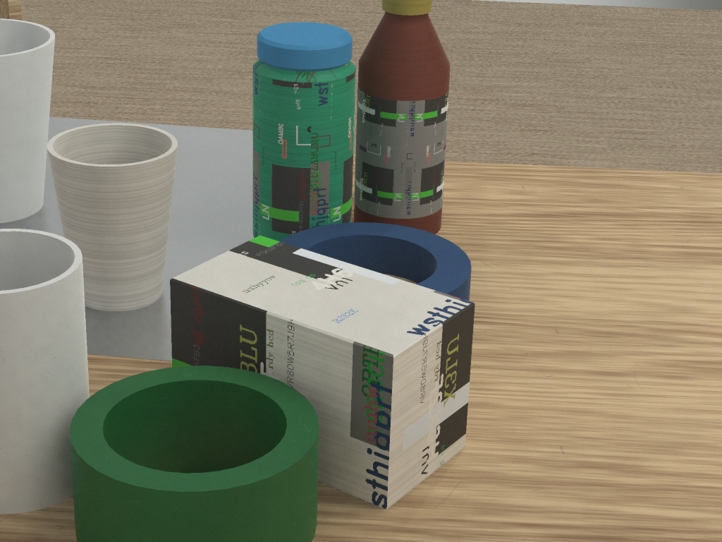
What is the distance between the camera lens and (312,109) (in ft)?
2.77

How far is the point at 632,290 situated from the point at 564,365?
0.358 feet

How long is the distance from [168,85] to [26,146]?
3.42 metres

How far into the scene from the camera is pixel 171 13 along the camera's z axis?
502.4 cm

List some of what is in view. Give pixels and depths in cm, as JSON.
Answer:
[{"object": "cup", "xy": [116, 208], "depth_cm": 78.3}]

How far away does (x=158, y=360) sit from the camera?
0.77 m

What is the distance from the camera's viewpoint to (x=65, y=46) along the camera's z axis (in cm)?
461.9

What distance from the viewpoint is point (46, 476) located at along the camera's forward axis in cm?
63.4

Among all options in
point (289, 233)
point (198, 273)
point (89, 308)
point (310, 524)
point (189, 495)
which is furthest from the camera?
point (289, 233)

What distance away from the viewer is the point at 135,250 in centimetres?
80.0

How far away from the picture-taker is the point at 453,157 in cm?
379.9

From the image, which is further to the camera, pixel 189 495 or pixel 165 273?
pixel 165 273

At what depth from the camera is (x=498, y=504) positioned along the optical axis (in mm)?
652

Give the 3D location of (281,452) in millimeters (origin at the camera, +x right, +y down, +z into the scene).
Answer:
(-32, 73, 596)

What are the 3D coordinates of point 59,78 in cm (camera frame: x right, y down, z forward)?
(-87.8, -56.0, 431.0)

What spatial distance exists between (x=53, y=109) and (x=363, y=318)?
3.55m

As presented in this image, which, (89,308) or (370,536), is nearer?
(370,536)

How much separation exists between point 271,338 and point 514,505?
0.13 meters
